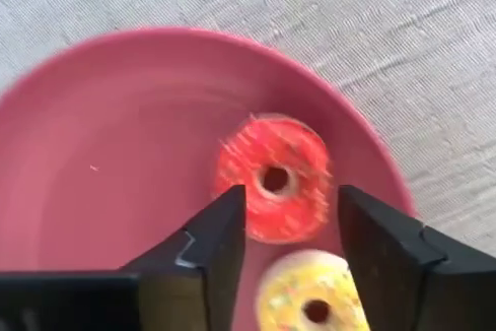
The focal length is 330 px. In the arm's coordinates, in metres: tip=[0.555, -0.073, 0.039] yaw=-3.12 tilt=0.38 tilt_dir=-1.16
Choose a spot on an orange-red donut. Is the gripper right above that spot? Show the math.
Orange-red donut: at (274, 157)
Going straight down, the gripper lands at: (301, 193)
Offset right in the image ≈ -0.011 m
Offset up in the image ≈ 0.014 m
Image right, in the arm's axes = (cos(yaw), sin(yaw)) = (cos(-3.12), sin(-3.12)) = (-1.000, -0.022)
Image up, in the arm's axes = (-sin(yaw), cos(yaw)) = (0.022, -1.000)
Move = offset right × image right + offset up × image up = -0.011 × (-1.000, -0.022) + 0.014 × (0.022, -1.000) = (0.011, -0.014) m
Target = tip + move = (0.555, -0.073) + (0.011, -0.014) = (0.566, -0.087) m
Length of the move = √(0.011² + (-0.014)²) = 0.018 m
Lined up (within 0.02 m)? 0.018 < 0.02, so yes
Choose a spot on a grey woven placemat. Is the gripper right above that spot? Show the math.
Grey woven placemat: at (452, 45)
Going straight down, the gripper lands at: (301, 193)
Offset right in the image ≈ 0.065 m
Offset up in the image ≈ 0.064 m
Image right, in the arm's axes = (cos(yaw), sin(yaw)) = (cos(-3.12), sin(-3.12)) = (-1.000, -0.022)
Image up, in the arm's axes = (-sin(yaw), cos(yaw)) = (0.022, -1.000)
Move = offset right × image right + offset up × image up = 0.065 × (-1.000, -0.022) + 0.064 × (0.022, -1.000) = (-0.064, -0.065) m
Target = tip + move = (0.555, -0.073) + (-0.064, -0.065) = (0.491, -0.138) m
Length of the move = √((-0.064)² + (-0.065)²) = 0.091 m
Lined up (within 0.02 m)? 0.091 ≥ 0.02, so no
